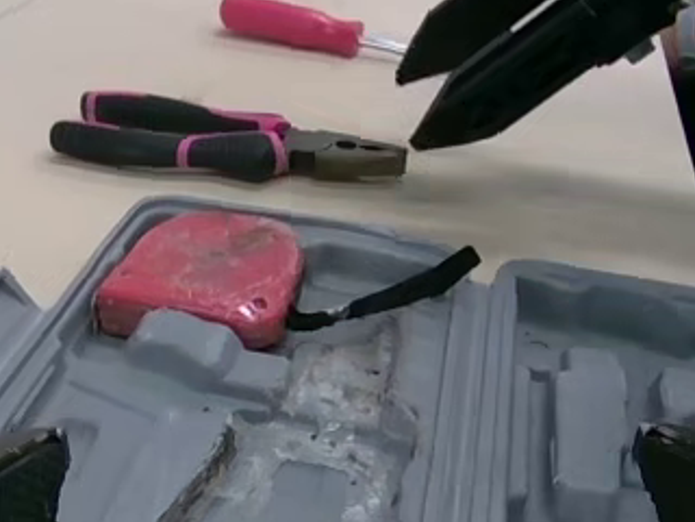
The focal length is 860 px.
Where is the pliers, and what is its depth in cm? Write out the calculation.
Pixel: (133, 131)
Opposite edges: (58, 122), (406, 161)
Apparent size = √((406 - 58)² + (161 - 122)²) = 350 px
Physical size ≈ 15.1 cm
Depth = focal length × physical size / apparent size = 860 × 15.1 / 350 = 37.1 cm
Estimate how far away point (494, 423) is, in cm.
23.0
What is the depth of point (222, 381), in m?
0.25
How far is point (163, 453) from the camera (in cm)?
22.3
